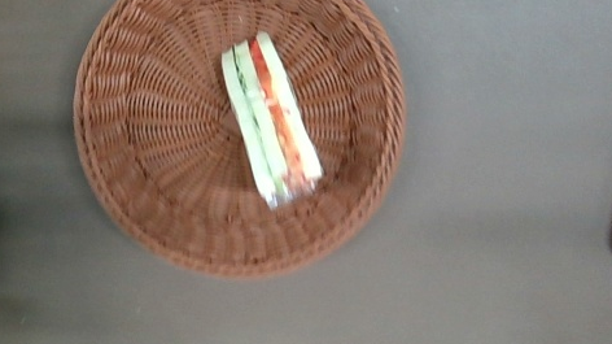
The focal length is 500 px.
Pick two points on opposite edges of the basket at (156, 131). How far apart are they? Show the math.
Physical span ~ 29.3 cm
Opposite edges: (75, 92), (402, 131)
Span in pixels = sqrt((402 - 75)**2 + (131 - 92)**2) = 329 px
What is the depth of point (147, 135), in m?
0.502
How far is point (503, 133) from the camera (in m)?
0.495
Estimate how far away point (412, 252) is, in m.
0.535
